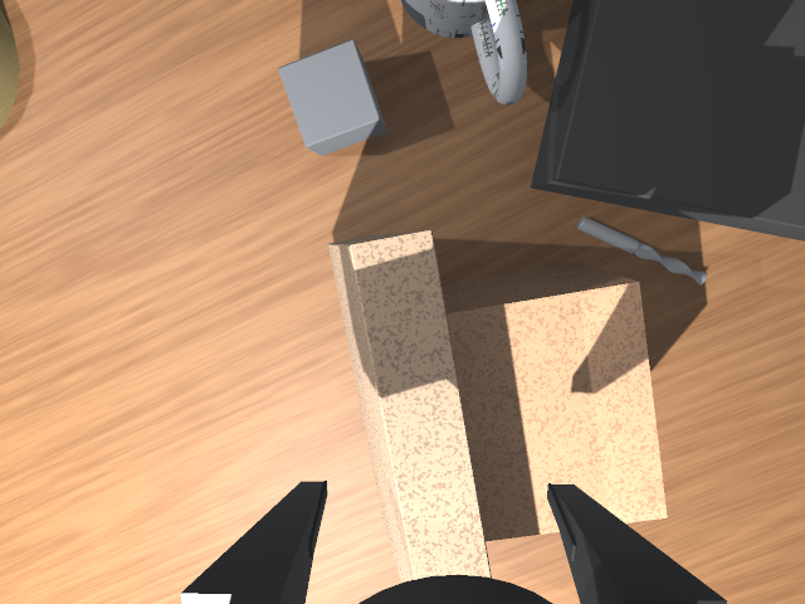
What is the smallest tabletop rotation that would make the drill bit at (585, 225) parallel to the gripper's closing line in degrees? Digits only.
24

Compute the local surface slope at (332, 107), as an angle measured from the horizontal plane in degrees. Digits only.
0

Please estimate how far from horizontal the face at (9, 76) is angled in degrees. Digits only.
90

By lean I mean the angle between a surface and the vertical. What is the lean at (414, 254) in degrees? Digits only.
76

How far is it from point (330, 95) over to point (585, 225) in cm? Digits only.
13.1

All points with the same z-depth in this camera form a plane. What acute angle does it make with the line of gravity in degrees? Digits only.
80

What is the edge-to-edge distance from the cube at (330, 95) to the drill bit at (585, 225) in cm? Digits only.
10.2

